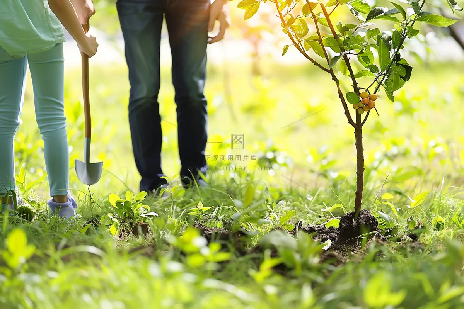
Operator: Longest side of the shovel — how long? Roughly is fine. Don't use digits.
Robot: three feet
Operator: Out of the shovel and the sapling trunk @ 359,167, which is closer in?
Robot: the sapling trunk
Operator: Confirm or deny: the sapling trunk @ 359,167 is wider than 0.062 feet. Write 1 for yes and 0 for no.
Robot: 1
